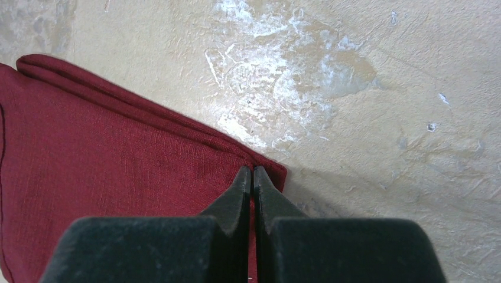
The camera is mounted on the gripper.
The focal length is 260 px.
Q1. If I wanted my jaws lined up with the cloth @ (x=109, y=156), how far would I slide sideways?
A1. Just about 0.111 metres to the left.

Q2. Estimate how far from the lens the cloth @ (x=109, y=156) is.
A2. It's 0.197 metres away.

